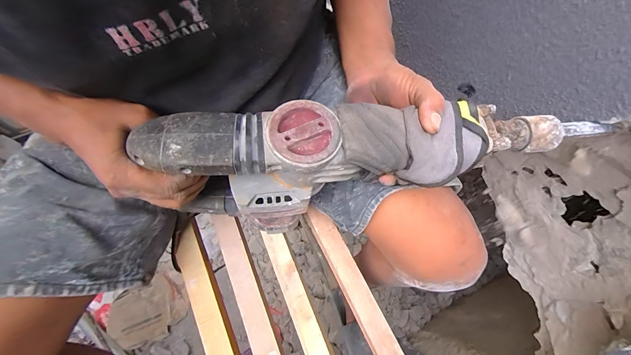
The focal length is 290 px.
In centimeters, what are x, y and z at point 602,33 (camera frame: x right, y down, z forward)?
(29.7, -15.0, 30.1)

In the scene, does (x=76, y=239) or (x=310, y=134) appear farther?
(x=76, y=239)

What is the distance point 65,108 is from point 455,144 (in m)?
0.368

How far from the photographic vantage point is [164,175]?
26.4 centimetres

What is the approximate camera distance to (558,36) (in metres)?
0.339

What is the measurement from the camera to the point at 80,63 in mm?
220

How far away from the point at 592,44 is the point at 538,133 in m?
0.110

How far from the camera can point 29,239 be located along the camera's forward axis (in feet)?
0.943

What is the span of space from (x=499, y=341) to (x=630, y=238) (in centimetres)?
132.4

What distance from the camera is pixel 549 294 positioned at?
67.8 cm

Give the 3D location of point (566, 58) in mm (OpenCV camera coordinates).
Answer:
(294, -139, 340)

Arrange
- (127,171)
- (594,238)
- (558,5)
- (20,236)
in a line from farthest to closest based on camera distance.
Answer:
1. (594,238)
2. (558,5)
3. (20,236)
4. (127,171)

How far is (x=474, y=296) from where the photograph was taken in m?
1.825

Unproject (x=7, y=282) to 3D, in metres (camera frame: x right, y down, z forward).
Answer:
(-0.279, 0.095, 0.265)

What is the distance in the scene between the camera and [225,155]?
0.256 metres

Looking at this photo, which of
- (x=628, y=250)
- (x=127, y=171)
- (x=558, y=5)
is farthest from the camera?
(x=628, y=250)

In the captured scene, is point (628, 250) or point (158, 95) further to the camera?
point (628, 250)

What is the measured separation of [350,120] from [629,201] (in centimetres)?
47.6

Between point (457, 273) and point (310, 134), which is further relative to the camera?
point (457, 273)

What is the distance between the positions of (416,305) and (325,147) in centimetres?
212.5

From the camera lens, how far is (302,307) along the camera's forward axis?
0.455 m

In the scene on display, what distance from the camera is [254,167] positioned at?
26.6cm

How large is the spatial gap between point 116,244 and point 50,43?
0.227 metres
